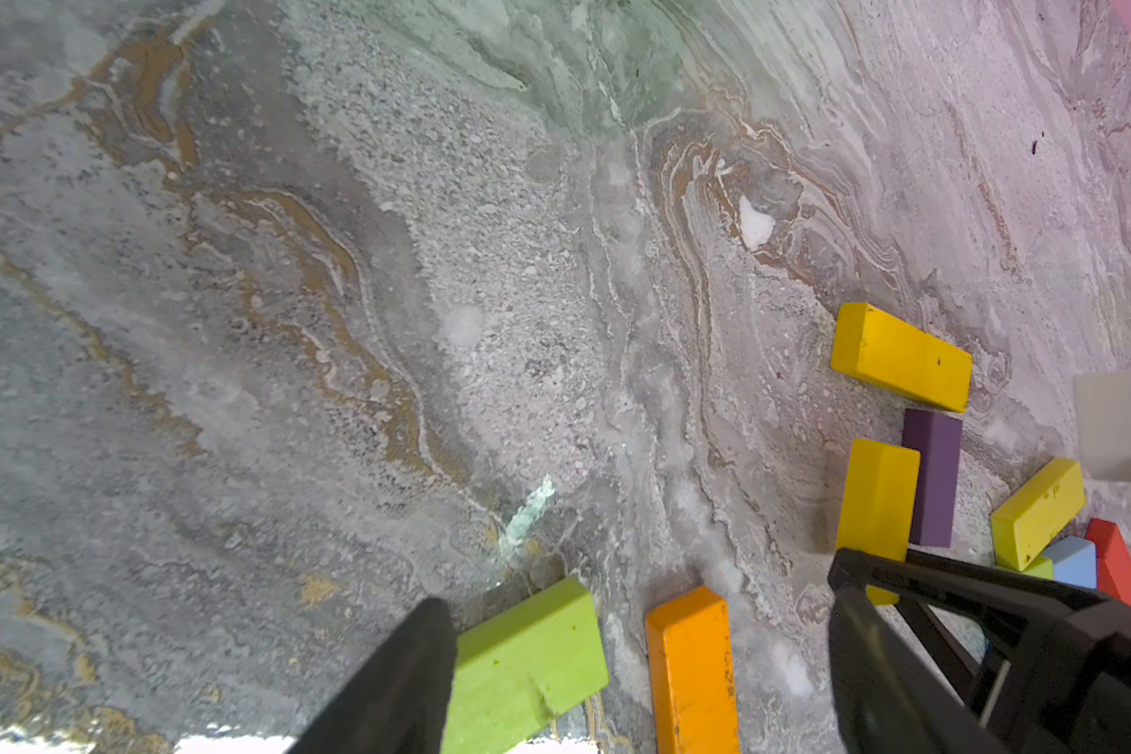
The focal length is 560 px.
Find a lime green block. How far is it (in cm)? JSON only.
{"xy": [525, 668], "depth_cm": 16.2}
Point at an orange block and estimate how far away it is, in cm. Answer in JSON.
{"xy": [693, 703], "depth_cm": 19.4}
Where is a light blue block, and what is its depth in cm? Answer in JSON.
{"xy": [1073, 562], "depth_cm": 34.9}
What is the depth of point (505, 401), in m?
0.18
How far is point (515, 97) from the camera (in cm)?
18.0
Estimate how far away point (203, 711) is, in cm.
13.5
